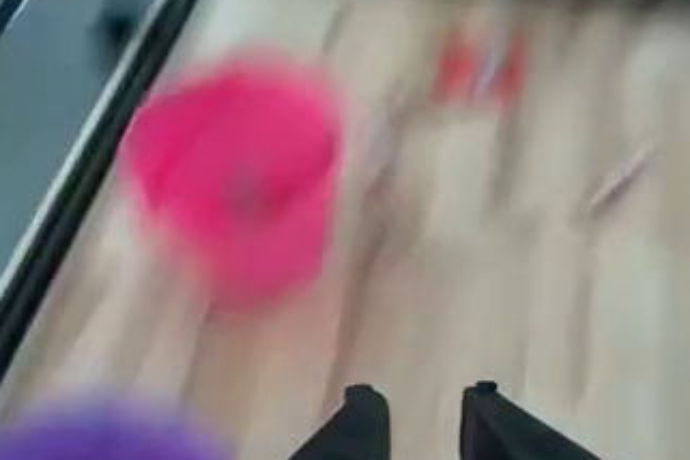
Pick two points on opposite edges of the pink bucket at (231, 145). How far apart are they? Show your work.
Physical size ≈ 16.2 cm
Edge pixels: (198, 76), (302, 284)
Size in pixels = √((302 - 198)² + (284 - 76)²) = 233 px
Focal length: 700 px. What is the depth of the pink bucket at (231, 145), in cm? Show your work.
Distance from the camera = focal length × physical size / size in pixels = 700 × 16.2 / 233 = 48.7 cm
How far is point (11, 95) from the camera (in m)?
1.850
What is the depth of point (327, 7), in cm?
69.1
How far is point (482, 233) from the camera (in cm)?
54.9
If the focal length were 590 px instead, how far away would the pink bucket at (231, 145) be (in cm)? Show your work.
Distance from the camera = focal length × physical size / size in pixels = 590 × 16.2 / 233 = 41.0 cm
